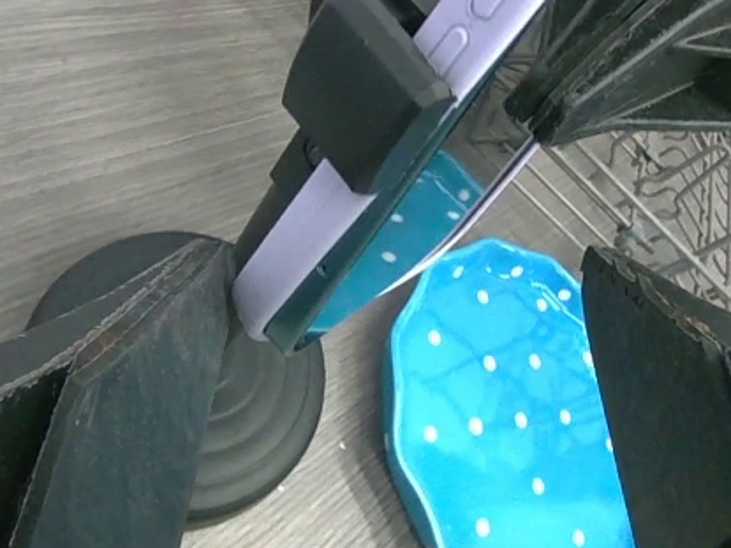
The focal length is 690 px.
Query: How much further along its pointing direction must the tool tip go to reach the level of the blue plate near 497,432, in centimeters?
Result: About 4.0 centimeters along the axis.
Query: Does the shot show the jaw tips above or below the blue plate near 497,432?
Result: In the shot, the jaw tips are above the blue plate near 497,432.
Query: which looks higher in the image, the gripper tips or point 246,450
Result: The gripper tips are higher in the image.
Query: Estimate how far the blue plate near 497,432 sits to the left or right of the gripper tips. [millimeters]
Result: Around 41 millimeters right.
